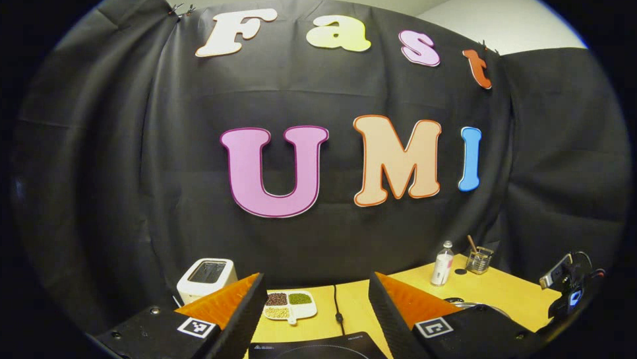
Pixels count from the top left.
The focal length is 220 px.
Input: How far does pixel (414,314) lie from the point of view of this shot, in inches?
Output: 3.1 inches
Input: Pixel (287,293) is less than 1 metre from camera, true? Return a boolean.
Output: true
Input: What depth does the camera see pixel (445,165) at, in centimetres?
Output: 65.2 centimetres
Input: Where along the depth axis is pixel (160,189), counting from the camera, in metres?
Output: 0.560 metres
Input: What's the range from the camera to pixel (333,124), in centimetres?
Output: 59.8 centimetres
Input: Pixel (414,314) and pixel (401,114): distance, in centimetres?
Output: 65.8 centimetres
